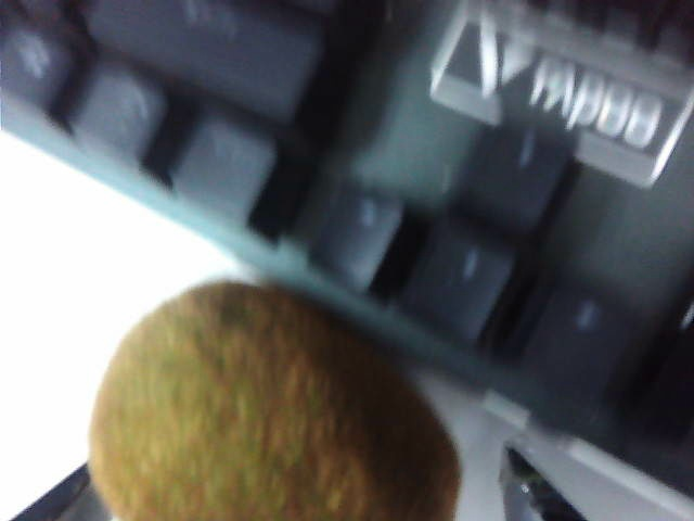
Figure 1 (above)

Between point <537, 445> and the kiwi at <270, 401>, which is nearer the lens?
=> kiwi at <270, 401>
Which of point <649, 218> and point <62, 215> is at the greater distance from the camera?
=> point <62, 215>
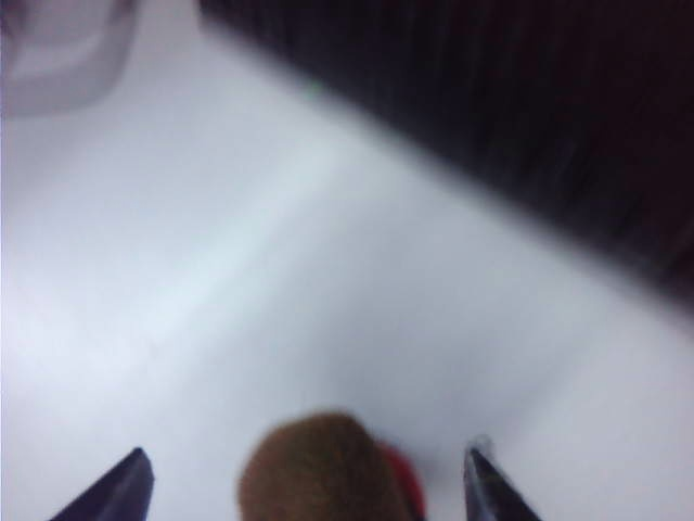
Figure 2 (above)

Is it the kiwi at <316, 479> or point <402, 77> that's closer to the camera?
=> kiwi at <316, 479>
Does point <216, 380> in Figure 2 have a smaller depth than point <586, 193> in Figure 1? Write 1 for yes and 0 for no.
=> 0
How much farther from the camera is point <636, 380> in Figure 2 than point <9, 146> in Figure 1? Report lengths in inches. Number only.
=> 3.3
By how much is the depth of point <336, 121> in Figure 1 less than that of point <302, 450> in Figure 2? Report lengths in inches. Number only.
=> 1.8
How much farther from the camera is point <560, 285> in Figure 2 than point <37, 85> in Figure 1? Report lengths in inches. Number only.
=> 5.6
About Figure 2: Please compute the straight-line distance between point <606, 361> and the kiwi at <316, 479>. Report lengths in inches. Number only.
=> 6.5
